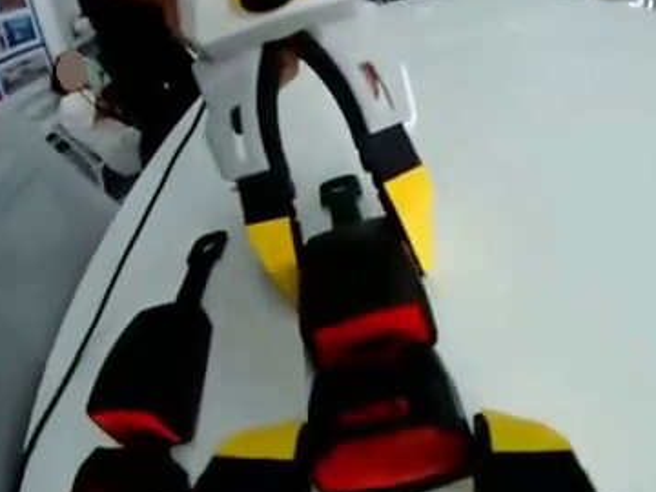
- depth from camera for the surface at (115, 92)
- It's roughly 0.958 meters from the lens.
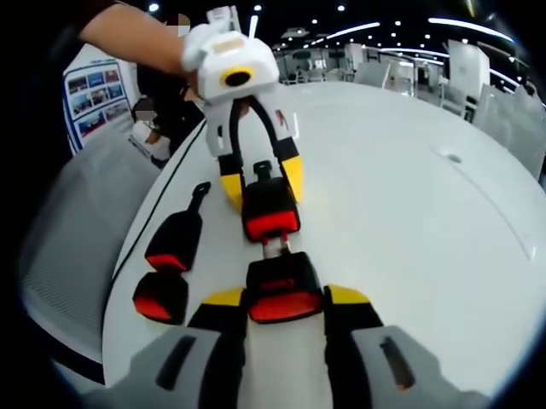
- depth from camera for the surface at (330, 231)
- It's roughly 0.166 meters from the lens.
